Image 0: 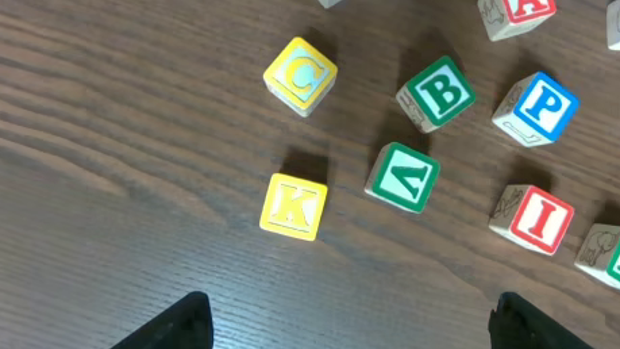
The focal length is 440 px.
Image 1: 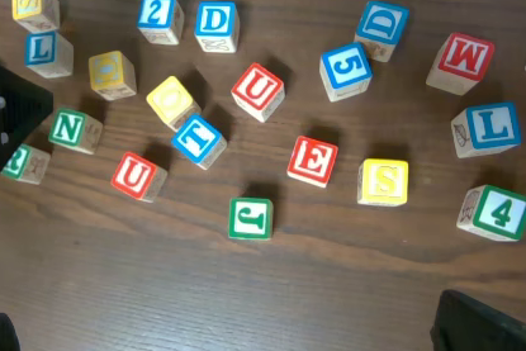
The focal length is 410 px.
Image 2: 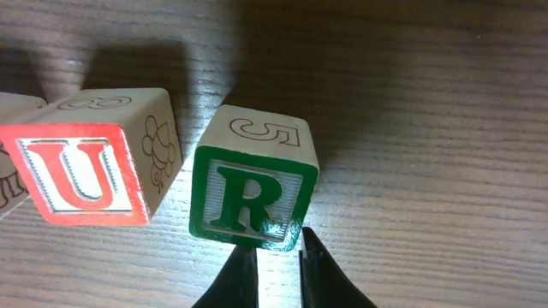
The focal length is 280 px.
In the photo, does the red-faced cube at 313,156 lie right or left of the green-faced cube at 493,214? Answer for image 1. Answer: Left.
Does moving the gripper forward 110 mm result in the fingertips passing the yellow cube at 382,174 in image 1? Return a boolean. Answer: False
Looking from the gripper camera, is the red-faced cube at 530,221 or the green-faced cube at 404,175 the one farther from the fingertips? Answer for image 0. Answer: The red-faced cube.
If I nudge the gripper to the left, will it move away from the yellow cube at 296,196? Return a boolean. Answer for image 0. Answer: False
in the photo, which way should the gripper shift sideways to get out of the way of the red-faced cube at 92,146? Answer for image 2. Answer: Right.
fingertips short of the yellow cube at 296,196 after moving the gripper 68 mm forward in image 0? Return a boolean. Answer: True
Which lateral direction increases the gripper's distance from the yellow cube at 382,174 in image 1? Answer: Left.
